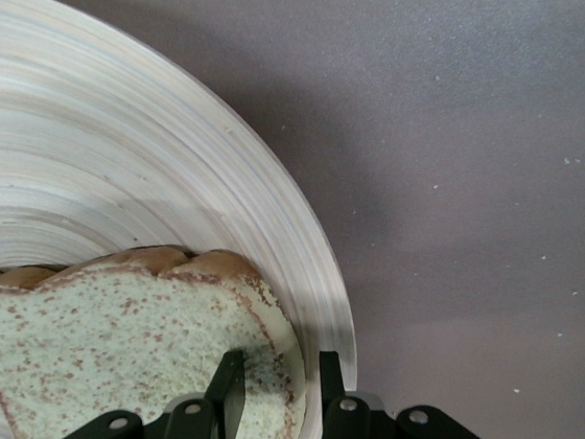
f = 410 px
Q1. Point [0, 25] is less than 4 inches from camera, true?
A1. Nope.

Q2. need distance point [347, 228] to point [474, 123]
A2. 2.9 inches.

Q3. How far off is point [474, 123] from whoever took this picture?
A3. 6.9 inches.

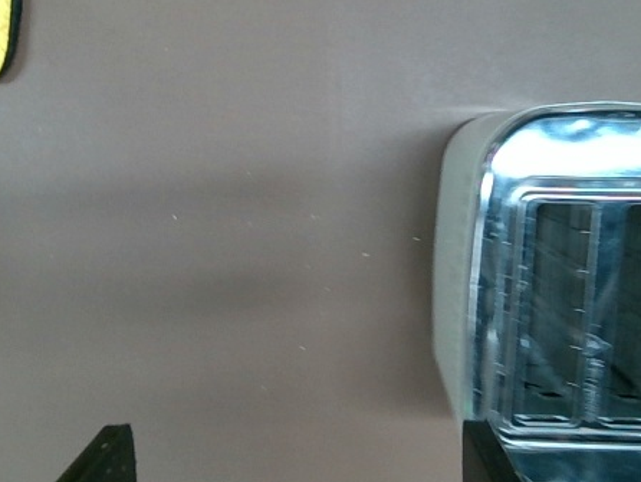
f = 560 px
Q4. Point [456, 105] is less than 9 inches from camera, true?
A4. Nope.

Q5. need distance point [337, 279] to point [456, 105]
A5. 7.5 inches.

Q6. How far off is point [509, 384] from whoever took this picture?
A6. 13.6 inches.

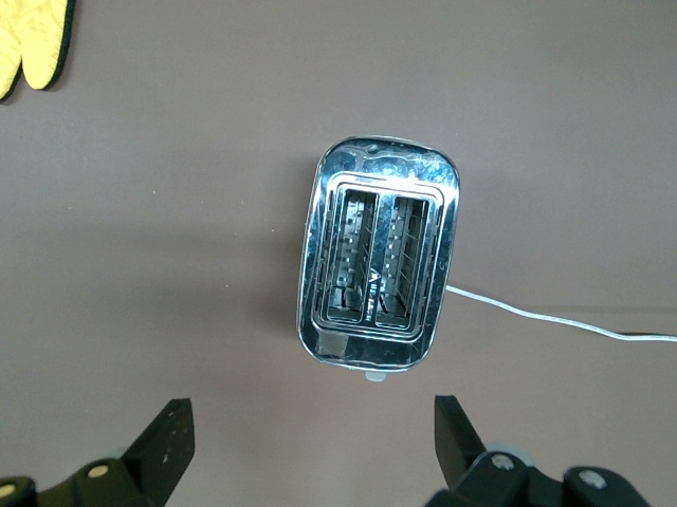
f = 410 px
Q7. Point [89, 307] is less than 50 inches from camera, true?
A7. Yep.

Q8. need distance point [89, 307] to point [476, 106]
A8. 25.7 inches.

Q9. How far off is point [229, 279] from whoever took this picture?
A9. 24.3 inches.

